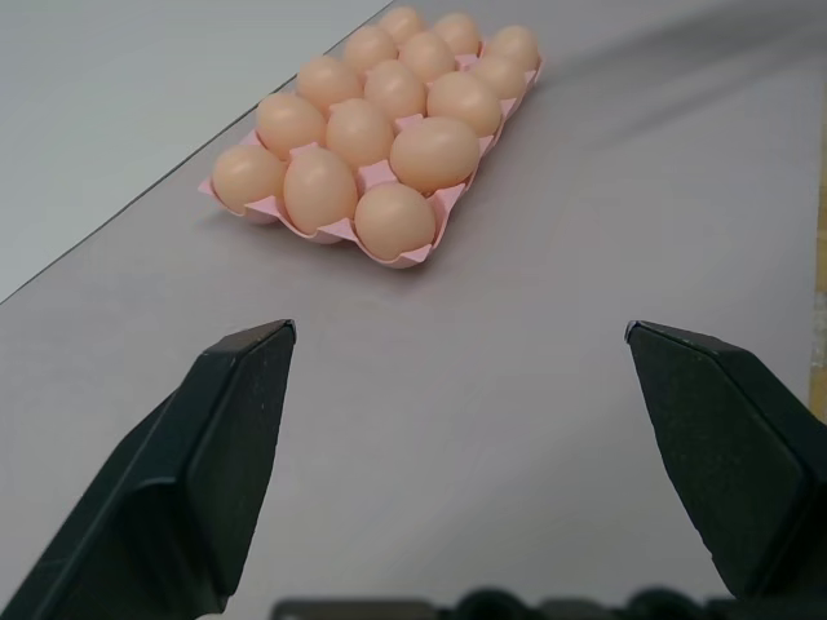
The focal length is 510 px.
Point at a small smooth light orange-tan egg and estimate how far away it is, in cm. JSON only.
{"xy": [394, 222], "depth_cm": 24.4}
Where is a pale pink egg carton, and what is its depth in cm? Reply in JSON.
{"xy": [265, 212], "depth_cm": 25.7}
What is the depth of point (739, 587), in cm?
6.9
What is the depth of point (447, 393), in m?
0.22
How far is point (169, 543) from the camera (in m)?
0.06
